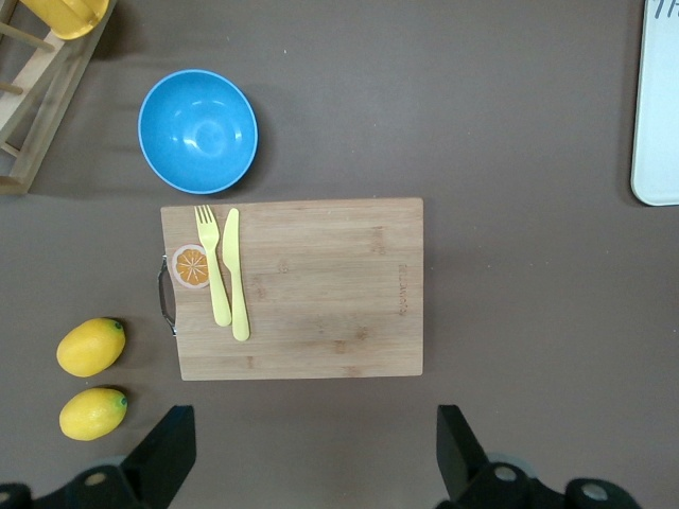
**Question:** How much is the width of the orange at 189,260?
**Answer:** around 0.047 m

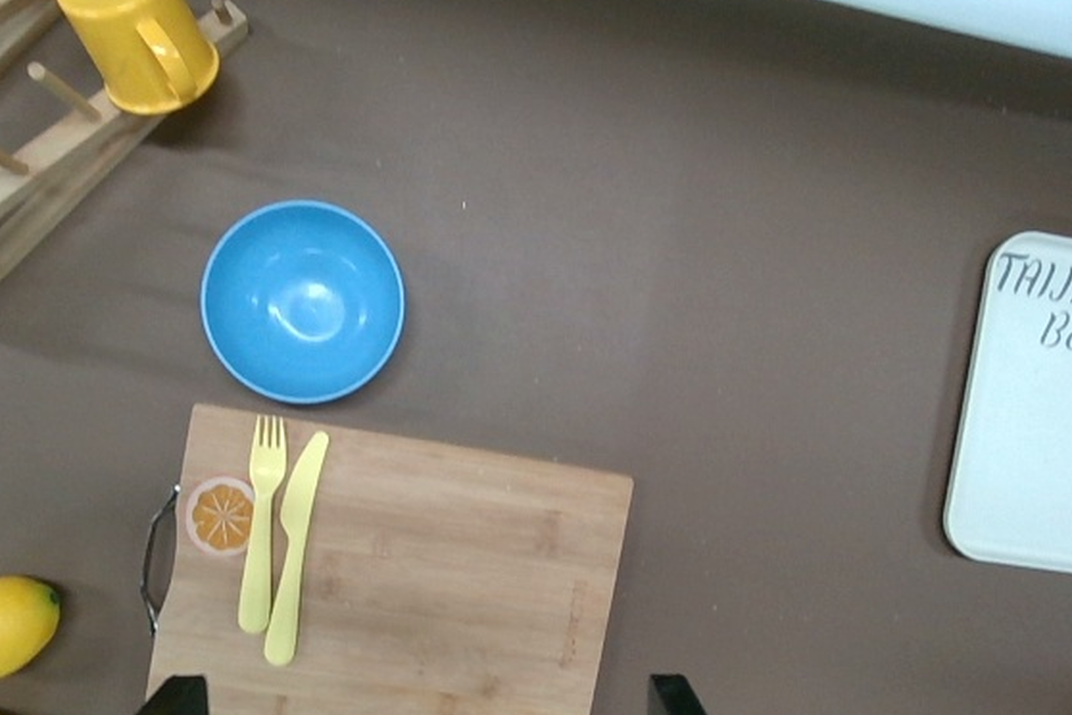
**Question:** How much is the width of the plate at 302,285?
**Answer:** around 0.133 m

